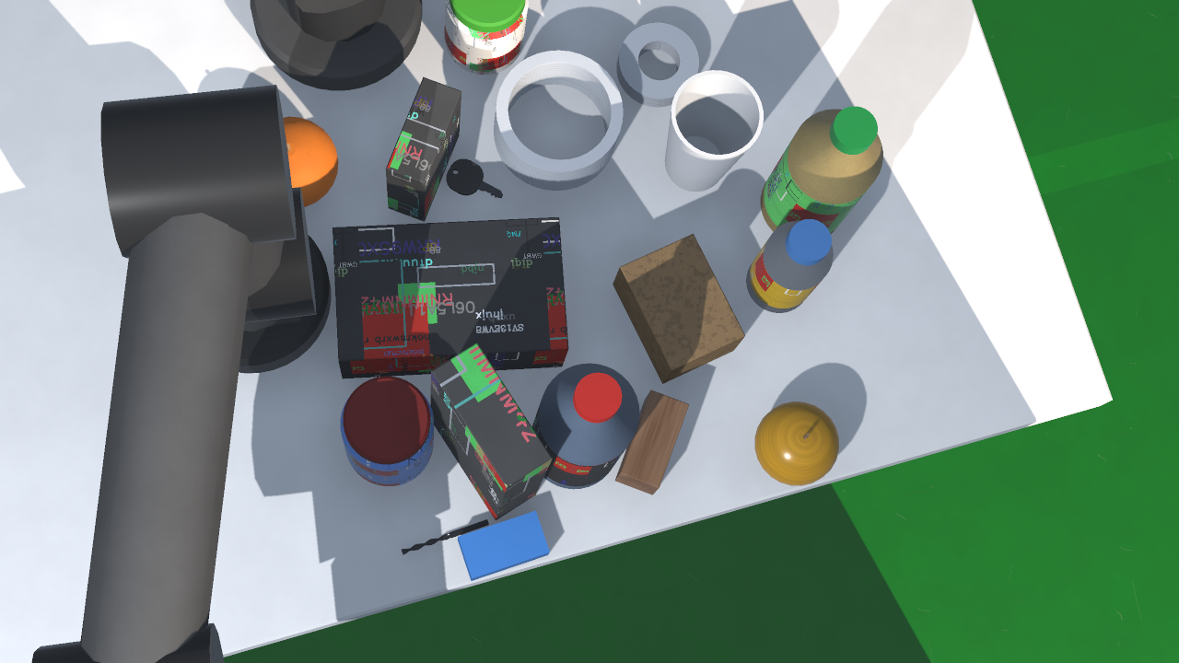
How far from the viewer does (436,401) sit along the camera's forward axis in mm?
1223

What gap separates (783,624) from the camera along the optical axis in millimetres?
1932

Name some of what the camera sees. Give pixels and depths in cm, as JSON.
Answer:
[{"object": "box", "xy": [678, 308], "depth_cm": 130.5}]

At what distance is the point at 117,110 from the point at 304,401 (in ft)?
1.22

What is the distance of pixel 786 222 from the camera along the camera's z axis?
134.5 cm

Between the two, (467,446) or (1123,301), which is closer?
(467,446)

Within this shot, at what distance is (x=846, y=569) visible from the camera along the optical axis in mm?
1951

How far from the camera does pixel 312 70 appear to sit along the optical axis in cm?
134.0

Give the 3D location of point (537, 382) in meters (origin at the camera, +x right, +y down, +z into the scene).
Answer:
(-0.038, 0.038, 1.338)

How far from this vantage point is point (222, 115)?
0.99m

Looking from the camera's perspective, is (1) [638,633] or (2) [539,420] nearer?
(2) [539,420]

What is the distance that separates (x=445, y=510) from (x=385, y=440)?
12.1cm

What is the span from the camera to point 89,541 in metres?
1.28

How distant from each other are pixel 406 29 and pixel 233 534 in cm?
39.1

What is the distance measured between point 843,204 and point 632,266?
0.513ft

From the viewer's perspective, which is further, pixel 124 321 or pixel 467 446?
pixel 467 446

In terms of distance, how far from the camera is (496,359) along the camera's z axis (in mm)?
1298

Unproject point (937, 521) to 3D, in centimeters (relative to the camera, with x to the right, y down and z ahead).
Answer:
(37.7, 20.6, 197.1)
